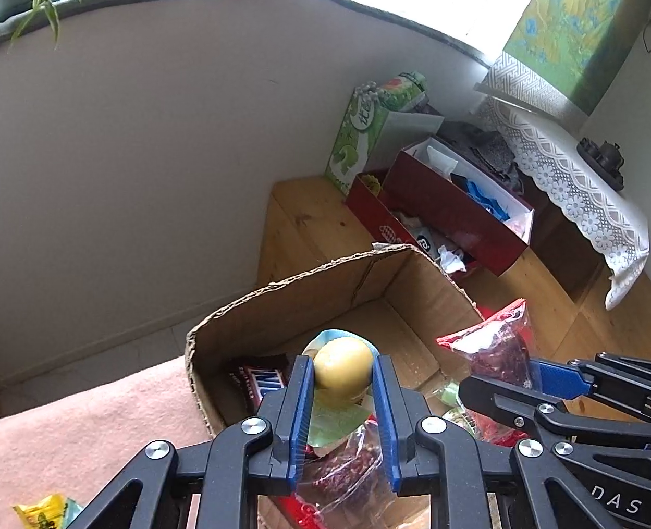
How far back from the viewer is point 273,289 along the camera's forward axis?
166 millimetres

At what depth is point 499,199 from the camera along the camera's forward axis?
2.182 feet

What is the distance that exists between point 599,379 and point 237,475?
0.571 ft

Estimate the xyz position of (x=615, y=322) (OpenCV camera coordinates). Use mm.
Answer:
(1083, 199, 817)

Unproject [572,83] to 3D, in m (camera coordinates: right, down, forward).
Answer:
(1.089, -0.847, 0.952)

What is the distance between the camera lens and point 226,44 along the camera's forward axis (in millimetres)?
406

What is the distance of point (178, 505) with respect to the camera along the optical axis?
0.194ft

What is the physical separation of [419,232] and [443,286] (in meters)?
0.44

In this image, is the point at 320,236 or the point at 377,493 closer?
the point at 377,493

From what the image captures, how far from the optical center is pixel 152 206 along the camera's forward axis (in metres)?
0.57

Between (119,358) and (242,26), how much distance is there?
0.89 m

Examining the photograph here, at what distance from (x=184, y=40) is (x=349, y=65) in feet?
1.10

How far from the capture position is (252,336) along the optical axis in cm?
18.2

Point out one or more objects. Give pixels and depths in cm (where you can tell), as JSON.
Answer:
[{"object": "pink cloth", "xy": [89, 431], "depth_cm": 13.9}, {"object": "yellow candy", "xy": [42, 517]}, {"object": "round yellow sweet", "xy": [342, 366], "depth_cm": 11.6}]

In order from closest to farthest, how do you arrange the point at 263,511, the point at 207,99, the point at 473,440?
the point at 473,440 < the point at 263,511 < the point at 207,99

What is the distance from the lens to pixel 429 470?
0.208 ft

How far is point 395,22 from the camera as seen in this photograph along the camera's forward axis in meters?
0.51

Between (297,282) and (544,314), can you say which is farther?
(544,314)
